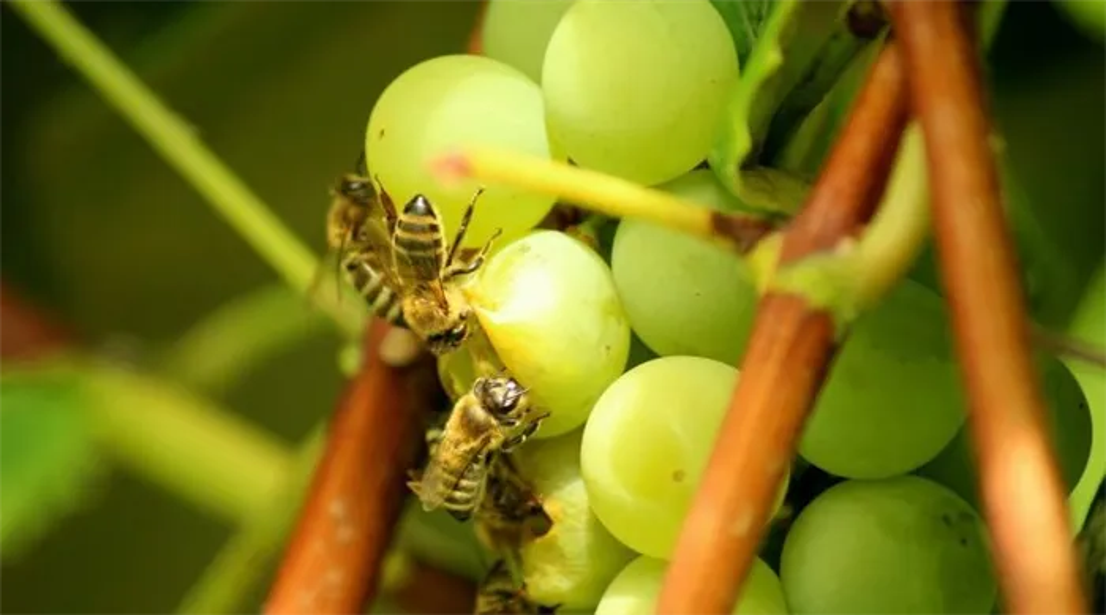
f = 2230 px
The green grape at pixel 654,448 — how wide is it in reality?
approximately 0.015 m
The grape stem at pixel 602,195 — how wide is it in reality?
approximately 0.003 m
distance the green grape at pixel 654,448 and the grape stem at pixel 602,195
approximately 0.020 m
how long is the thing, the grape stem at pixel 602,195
approximately 0.025 m
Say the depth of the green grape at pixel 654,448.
approximately 0.172 m
